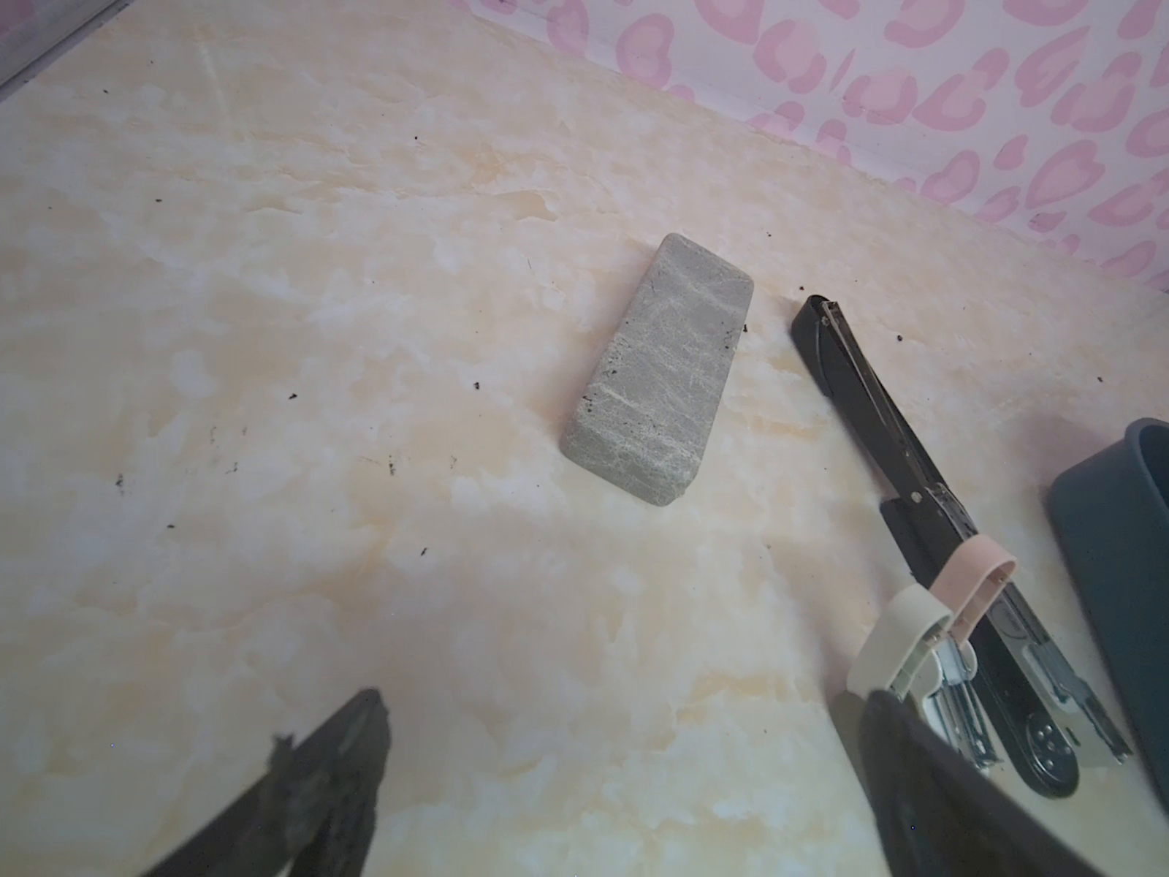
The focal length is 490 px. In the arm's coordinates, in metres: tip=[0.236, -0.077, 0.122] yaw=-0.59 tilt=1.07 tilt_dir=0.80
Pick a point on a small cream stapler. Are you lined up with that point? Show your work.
Small cream stapler: at (901, 638)
Where the gripper would land if it went straight down: (518, 749)
Offset right in the image: about 0.139 m
Offset up in the image: about 0.033 m
Image right, in the arm's axes = (cos(yaw), sin(yaw)) = (cos(-0.59), sin(-0.59)) = (0.831, -0.556)
Image up, in the arm's axes = (-sin(yaw), cos(yaw)) = (0.556, 0.831)
Move = offset right * image right + offset up * image up = 0.139 * (0.831, -0.556) + 0.033 * (0.556, 0.831) = (0.134, -0.050) m
Goal = tip + move = (0.236, -0.077) + (0.134, -0.050) = (0.370, -0.127) m
Length of the move = sqrt(0.134^2 + (-0.050)^2) = 0.143 m
Lined up (within 0.02 m)? 0.143 >= 0.02, so no
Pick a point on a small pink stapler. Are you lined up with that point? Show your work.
Small pink stapler: at (972, 585)
Where the gripper would land if it went straight down: (518, 749)
Offset right in the image: about 0.186 m
Offset up in the image: about 0.056 m
Image right, in the arm's axes = (cos(yaw), sin(yaw)) = (cos(-0.59), sin(-0.59)) = (0.831, -0.556)
Image up, in the arm's axes = (-sin(yaw), cos(yaw)) = (0.556, 0.831)
Move = offset right * image right + offset up * image up = 0.186 * (0.831, -0.556) + 0.056 * (0.556, 0.831) = (0.186, -0.057) m
Goal = tip + move = (0.236, -0.077) + (0.186, -0.057) = (0.422, -0.134) m
Length of the move = sqrt(0.186^2 + (-0.057)^2) = 0.195 m
Lined up (within 0.02 m)? 0.195 >= 0.02, so no
